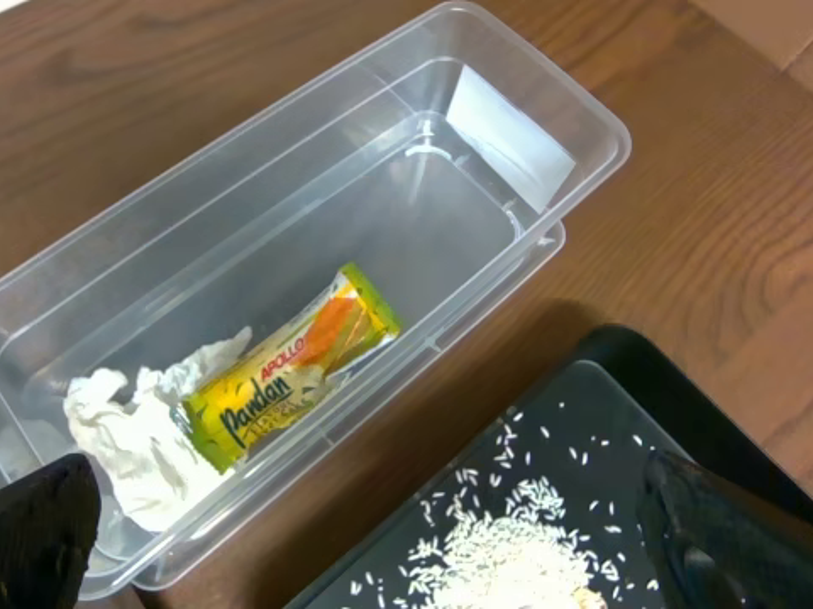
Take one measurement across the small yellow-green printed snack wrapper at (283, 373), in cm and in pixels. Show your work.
True size ≈ 13.2 cm
Edge pixels: (195, 447), (378, 296)
Apparent size = √((378 - 195)² + (447 - 296)²) = 237 px
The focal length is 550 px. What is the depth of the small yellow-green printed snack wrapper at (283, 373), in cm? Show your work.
Distance = focal length · true size / apparent size = 550 · 13.2 / 237 = 30.6 cm
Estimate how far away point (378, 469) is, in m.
0.307
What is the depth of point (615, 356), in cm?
31.8
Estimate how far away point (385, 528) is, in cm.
29.0
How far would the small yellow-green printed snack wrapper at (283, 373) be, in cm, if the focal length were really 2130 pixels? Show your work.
Distance = focal length · true size / apparent size = 2130 · 13.2 / 237 = 118.6 cm
